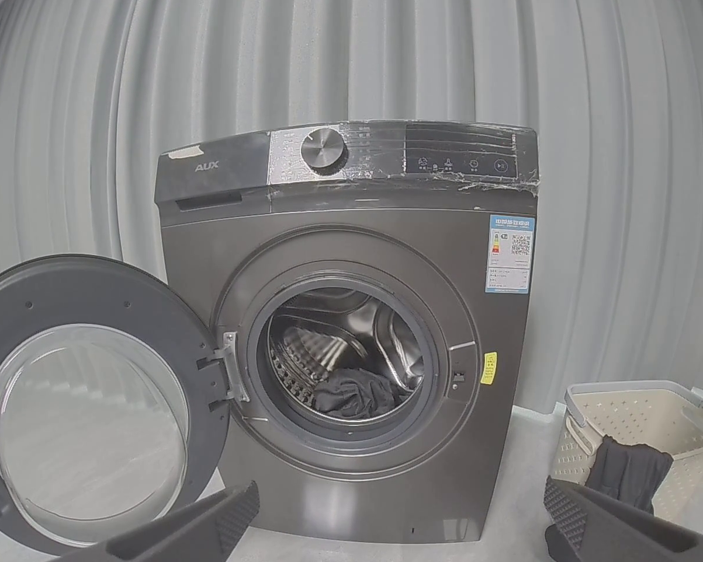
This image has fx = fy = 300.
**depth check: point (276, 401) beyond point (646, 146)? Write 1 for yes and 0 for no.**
0

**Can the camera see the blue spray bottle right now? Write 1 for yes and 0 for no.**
0

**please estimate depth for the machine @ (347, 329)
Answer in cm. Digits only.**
75.8

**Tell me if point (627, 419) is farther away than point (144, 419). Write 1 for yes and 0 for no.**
1

